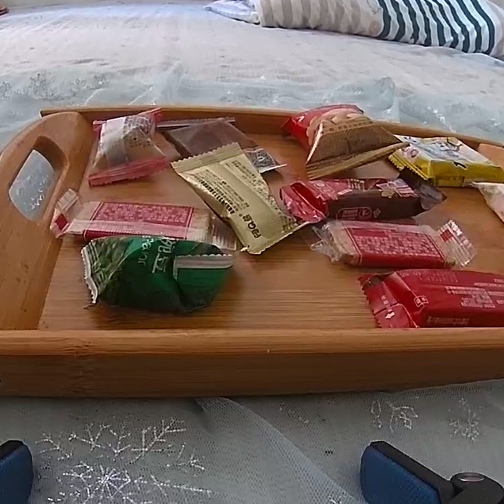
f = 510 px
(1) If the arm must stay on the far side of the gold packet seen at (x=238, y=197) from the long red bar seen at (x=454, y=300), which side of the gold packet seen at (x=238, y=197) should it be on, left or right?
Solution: left
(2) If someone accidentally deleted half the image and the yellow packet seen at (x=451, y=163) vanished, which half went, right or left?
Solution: right
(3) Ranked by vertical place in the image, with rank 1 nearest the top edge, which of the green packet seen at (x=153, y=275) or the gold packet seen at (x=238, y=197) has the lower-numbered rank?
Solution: the gold packet
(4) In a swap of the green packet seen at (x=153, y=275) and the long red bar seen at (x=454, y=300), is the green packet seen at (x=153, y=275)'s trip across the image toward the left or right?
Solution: right
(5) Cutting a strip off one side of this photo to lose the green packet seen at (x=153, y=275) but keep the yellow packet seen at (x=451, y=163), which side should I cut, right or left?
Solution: left
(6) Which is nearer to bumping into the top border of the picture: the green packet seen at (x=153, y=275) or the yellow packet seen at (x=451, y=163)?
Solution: the yellow packet
